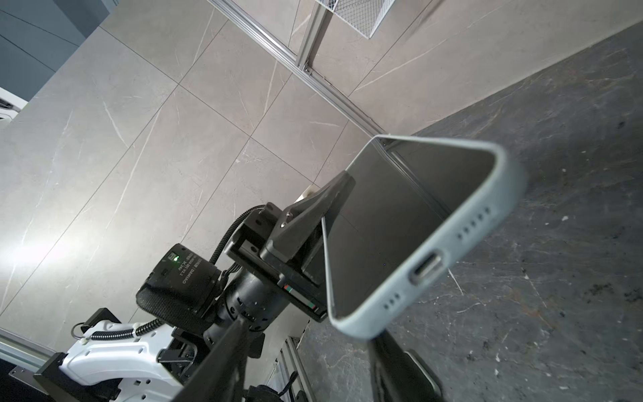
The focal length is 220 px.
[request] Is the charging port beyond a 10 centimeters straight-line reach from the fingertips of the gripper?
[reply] no
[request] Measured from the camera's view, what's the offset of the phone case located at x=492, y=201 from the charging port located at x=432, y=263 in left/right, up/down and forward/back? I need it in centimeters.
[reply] right: 1.1 centimeters, up: 1.6 centimeters and back: 0.6 centimeters
